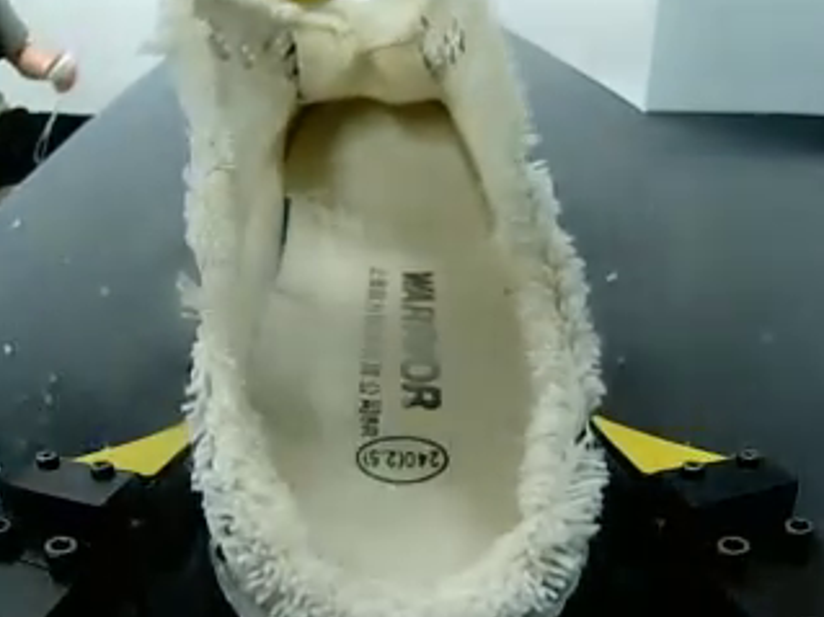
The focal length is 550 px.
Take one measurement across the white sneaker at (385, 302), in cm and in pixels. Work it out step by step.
True size ≈ 7.2 cm
Endpoints: (198, 315), (584, 289)
Size in pixels = √((584 - 198)² + (315 - 289)²) = 387 px
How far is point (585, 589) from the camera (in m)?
0.09
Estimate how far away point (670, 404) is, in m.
0.13
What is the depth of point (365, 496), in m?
0.09
